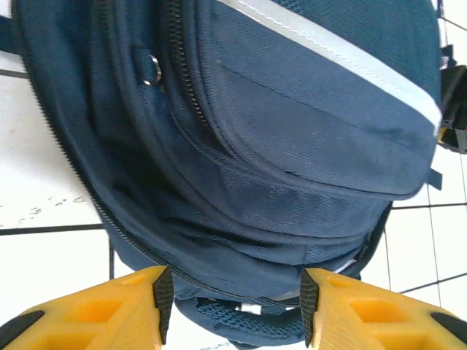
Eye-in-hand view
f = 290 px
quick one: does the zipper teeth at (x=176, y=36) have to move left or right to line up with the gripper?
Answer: right
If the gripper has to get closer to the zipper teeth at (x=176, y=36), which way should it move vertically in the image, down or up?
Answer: up
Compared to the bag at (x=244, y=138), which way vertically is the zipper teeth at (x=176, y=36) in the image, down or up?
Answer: up
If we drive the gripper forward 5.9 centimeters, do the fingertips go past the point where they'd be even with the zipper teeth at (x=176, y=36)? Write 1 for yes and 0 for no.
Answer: 1
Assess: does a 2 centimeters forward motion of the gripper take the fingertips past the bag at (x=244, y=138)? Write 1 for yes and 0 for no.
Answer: 0
